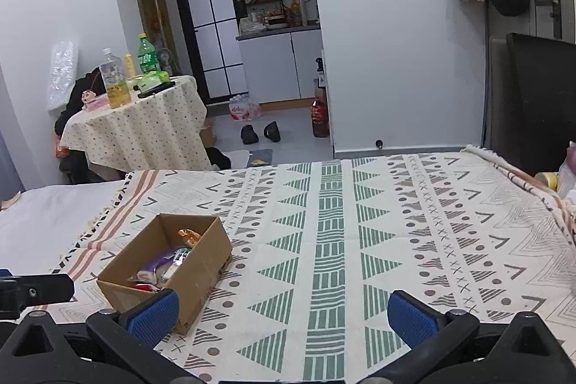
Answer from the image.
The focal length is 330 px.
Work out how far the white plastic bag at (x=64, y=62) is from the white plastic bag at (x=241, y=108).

160.3 cm

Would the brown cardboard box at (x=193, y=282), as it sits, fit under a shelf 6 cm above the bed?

no

